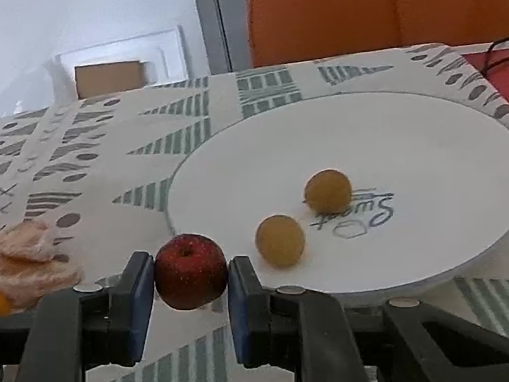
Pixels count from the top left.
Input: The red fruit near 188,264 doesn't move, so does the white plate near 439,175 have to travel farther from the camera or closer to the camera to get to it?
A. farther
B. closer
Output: B
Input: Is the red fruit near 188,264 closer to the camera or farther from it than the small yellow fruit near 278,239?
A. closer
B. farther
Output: A
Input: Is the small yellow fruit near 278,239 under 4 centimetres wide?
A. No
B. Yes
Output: B
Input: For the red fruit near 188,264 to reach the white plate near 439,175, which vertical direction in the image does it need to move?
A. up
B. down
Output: A
